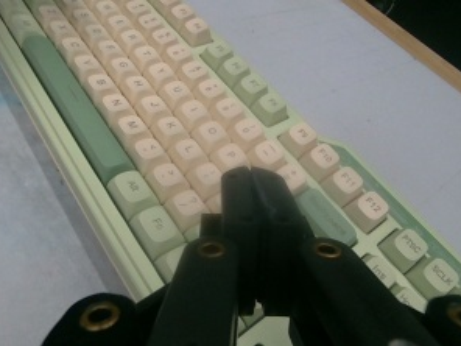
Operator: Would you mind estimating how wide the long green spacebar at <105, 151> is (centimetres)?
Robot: 1.8
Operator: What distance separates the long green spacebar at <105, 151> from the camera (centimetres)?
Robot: 17.3
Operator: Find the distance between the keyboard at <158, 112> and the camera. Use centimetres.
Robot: 19.5
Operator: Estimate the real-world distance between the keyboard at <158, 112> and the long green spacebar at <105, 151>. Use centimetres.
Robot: 4.0
